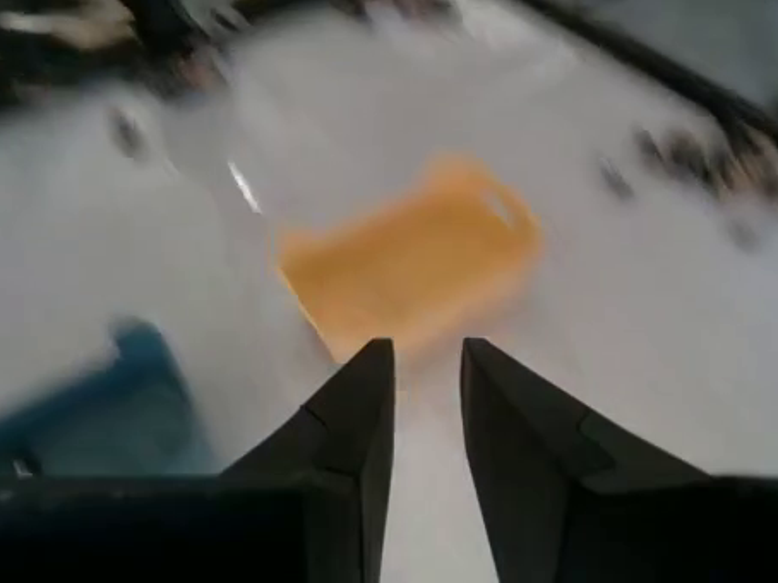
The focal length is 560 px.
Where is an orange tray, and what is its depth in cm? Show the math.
Location: (405, 273)
Opposite edges: (305, 316), (525, 204)
Span in pixels = √((525 - 305)² + (316 - 204)²) = 247 px
Actual span ≈ 16.4 cm
Depth = focal length · actual span / span in pixels = 560 · 16.4 / 247 = 37.2 cm
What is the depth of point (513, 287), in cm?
38.6
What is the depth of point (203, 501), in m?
0.03
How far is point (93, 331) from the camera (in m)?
0.39
